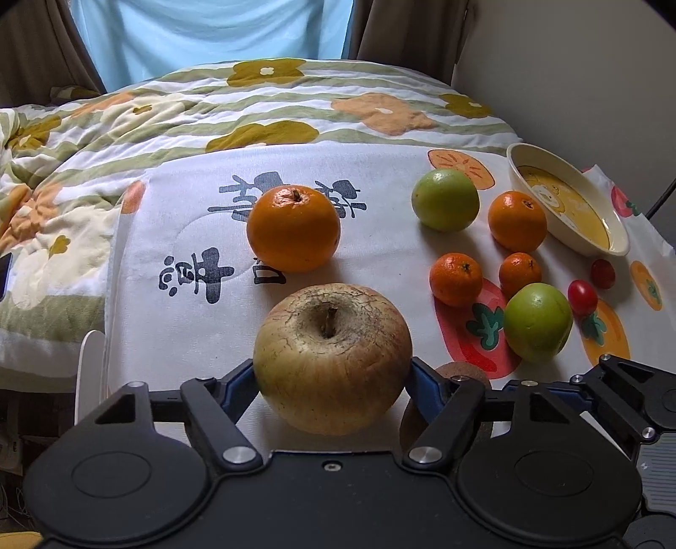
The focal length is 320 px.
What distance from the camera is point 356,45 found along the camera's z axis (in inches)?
44.30

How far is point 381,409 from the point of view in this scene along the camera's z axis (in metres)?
0.119

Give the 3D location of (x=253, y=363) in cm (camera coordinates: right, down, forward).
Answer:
(-3.3, 2.9, 12.7)

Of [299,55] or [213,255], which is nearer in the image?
[213,255]

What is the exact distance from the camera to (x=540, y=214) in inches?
8.88

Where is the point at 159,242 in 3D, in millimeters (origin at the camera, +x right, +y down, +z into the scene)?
(-131, -38, 212)

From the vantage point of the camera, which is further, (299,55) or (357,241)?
(299,55)

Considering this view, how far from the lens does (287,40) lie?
1.102m

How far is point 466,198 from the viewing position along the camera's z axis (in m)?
0.221

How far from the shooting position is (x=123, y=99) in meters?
0.697

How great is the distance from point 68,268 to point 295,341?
0.511m

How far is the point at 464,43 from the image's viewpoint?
102.1 centimetres

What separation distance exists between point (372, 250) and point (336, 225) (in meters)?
0.045

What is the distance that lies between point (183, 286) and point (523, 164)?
0.417 m

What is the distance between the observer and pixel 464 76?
1.118 meters

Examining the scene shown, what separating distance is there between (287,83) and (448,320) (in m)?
0.949

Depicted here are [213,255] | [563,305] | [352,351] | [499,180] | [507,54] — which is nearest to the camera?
[352,351]

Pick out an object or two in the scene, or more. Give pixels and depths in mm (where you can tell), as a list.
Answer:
- large yellow-brown apple (333,359): 112 mm
- yellow bowl (609,249)
- kiwi (473,369)
- flowered quilt (254,97): 759 mm
- white printed cloth (178,338): 174 mm
- green apple (446,206): 221 mm
